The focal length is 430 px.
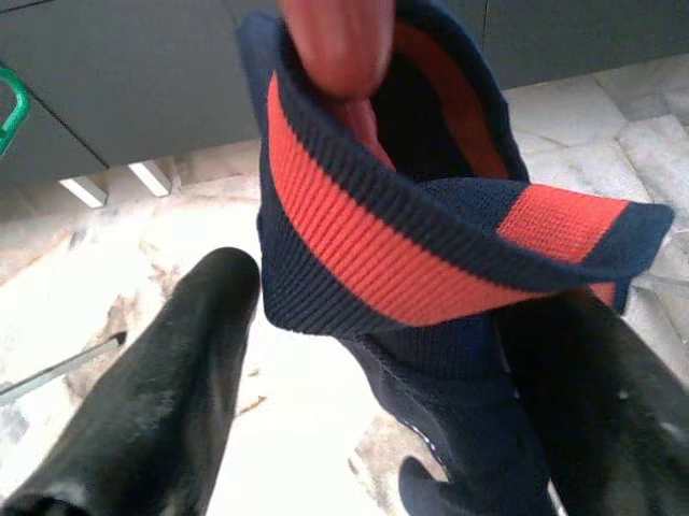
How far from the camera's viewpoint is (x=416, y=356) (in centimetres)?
7.9

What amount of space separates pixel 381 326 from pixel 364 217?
1.9cm

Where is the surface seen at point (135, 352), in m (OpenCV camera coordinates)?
(-0.031, 0.013, 0.063)

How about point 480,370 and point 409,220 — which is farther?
point 480,370

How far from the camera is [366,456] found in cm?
68.4

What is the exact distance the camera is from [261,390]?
77.3 cm

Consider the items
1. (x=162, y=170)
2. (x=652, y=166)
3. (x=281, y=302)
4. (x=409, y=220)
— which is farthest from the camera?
(x=162, y=170)

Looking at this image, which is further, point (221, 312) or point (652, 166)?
point (652, 166)

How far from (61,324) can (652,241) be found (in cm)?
109.7

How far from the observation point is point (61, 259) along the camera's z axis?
1.01 m

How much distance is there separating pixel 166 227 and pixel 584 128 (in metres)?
0.92

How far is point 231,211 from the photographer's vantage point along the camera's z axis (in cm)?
97.0

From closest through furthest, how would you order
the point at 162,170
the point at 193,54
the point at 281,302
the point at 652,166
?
the point at 281,302
the point at 193,54
the point at 652,166
the point at 162,170

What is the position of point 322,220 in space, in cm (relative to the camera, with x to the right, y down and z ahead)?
(-0.3, -0.6, 6.0)

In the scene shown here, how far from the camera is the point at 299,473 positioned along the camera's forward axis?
695 millimetres

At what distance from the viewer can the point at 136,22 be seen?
1.857 feet

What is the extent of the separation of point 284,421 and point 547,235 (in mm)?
741

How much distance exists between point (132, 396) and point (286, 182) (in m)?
0.04

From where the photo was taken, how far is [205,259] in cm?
9.3

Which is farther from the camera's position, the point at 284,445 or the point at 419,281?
the point at 284,445

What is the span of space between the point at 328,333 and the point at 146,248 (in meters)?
1.01

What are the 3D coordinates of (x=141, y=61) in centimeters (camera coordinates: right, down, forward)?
(-29.7, -29.0, 61.9)

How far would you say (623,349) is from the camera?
0.218 ft
